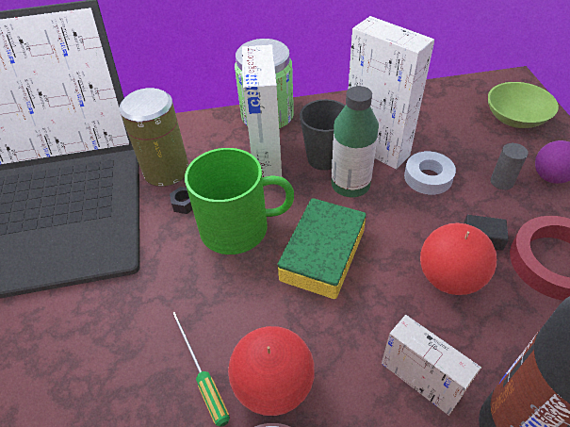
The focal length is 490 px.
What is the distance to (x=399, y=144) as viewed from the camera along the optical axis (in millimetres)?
659

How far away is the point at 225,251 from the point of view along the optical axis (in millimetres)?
601

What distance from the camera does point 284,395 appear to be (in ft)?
1.404

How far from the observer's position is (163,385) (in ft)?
1.637

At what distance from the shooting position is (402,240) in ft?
2.000

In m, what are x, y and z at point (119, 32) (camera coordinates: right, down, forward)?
(-0.884, -0.965, 2.635)

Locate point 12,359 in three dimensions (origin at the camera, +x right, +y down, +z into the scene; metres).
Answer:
(-0.295, 0.158, 0.524)

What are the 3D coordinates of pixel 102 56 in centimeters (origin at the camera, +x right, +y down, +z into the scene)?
(-24.4, -21.0, 65.8)

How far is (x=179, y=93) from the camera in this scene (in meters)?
2.251

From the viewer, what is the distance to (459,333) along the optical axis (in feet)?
1.720

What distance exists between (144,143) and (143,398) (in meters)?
0.309

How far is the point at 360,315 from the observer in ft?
1.782

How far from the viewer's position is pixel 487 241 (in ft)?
1.704
